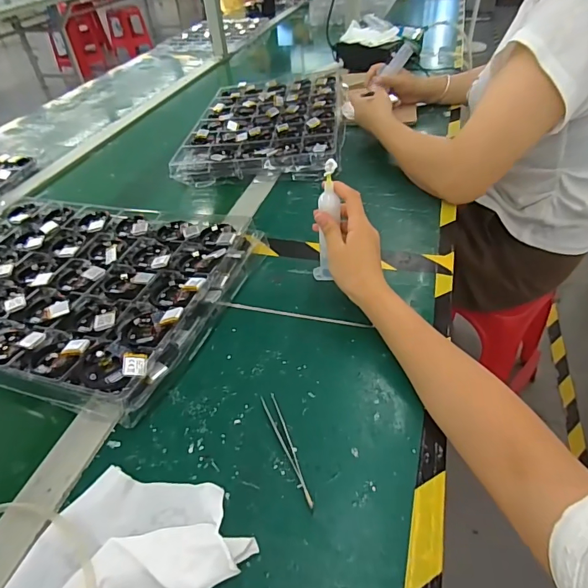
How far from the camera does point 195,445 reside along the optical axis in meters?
0.390

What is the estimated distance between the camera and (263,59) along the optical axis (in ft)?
8.302

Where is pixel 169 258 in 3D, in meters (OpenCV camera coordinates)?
(-0.158, -0.045, 0.544)

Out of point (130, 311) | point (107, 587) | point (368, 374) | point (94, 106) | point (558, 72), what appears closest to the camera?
point (107, 587)

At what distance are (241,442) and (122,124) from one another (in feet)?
2.999

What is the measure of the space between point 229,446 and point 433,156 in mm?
512

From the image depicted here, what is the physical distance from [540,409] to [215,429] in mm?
1139

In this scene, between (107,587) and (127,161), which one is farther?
(127,161)

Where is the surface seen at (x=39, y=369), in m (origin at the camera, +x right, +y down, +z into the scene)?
(-0.250, 0.074, 0.421)

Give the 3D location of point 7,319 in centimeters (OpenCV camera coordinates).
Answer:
(-32.9, 2.9, 49.1)

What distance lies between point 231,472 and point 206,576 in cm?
8.5

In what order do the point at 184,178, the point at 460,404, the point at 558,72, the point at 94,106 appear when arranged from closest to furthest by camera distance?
1. the point at 460,404
2. the point at 558,72
3. the point at 184,178
4. the point at 94,106

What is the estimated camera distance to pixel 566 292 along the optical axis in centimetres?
153.5

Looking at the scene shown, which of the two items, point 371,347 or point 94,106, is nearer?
point 371,347

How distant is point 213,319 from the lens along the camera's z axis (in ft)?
1.643

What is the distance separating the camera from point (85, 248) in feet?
1.928

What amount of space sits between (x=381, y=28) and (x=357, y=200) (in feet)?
3.355

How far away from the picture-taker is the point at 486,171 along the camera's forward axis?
616 mm

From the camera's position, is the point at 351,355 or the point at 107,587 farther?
the point at 351,355

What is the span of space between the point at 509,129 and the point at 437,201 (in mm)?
134

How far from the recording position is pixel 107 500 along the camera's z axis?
343 mm

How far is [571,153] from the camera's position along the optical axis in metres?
0.659

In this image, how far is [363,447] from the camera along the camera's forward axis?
376 millimetres
